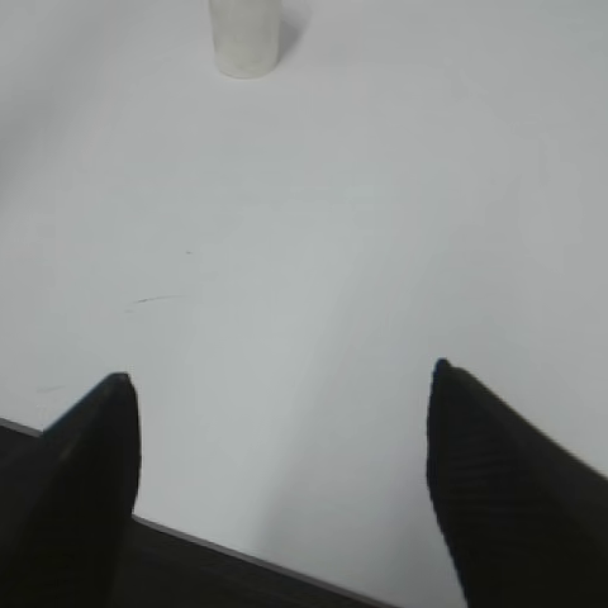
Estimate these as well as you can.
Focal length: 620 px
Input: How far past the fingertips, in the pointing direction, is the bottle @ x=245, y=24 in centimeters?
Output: 42.0 centimeters
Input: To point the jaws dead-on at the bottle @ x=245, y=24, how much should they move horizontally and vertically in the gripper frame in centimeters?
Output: 2.1 centimeters to the left; 5.4 centimeters up
